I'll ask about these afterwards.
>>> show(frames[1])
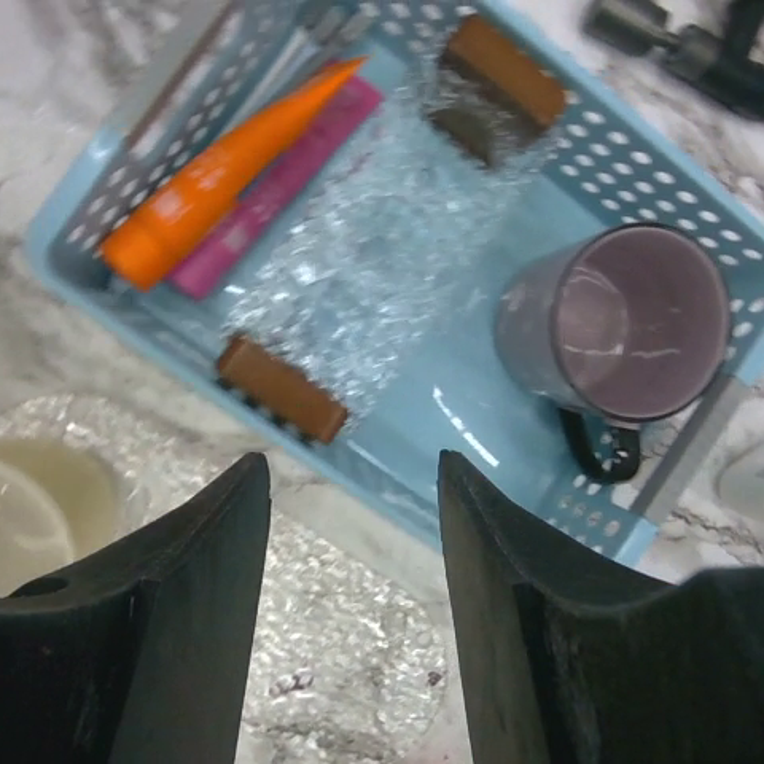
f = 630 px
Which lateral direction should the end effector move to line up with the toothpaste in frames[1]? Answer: left
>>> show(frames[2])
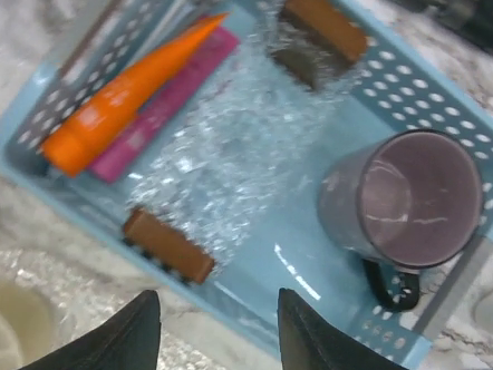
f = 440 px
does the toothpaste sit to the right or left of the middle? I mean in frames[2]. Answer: left
